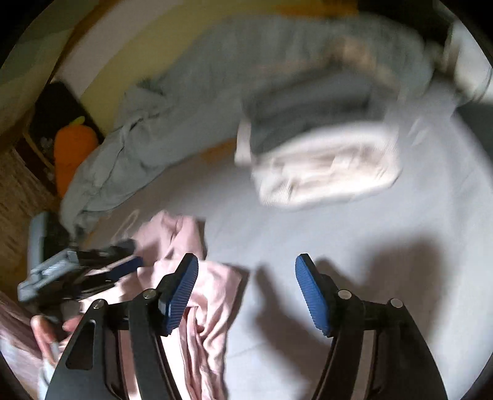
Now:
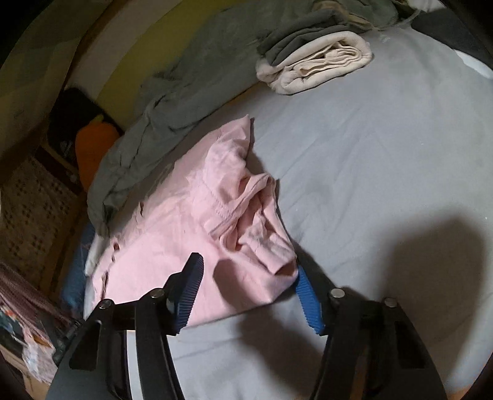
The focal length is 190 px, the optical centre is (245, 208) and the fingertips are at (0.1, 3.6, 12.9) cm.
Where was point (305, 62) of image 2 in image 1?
[301, 166]
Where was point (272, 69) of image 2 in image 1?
[254, 158]
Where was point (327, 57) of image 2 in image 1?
[335, 163]
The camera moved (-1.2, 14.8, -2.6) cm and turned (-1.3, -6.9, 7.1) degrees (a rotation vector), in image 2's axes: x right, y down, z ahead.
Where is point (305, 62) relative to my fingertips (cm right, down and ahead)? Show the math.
Match in image 1: (301, 166)
Lens distortion: too large to triangulate
Depth by eye: about 19.4 cm
Right of the camera: about 8.2 cm
Down from the camera: about -20.2 cm
Offset = (right, down, depth) - fingertips = (8.2, -20.2, 19.4) - (0.1, 3.6, 12.9) = (8.1, -23.8, 6.5) cm
Between the fingers? no
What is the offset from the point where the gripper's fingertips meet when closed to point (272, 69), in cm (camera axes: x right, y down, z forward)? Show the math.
Match in image 1: (254, 158)
Lens distortion: too large to triangulate
Depth by eye: about 22.8 cm
Right of the camera: about 4.0 cm
Down from the camera: about -20.9 cm
Offset = (right, down, depth) - fingertips = (4.0, -20.9, 22.8) - (0.1, 3.6, 12.9) = (3.9, -24.5, 9.9) cm
Between the fingers? no
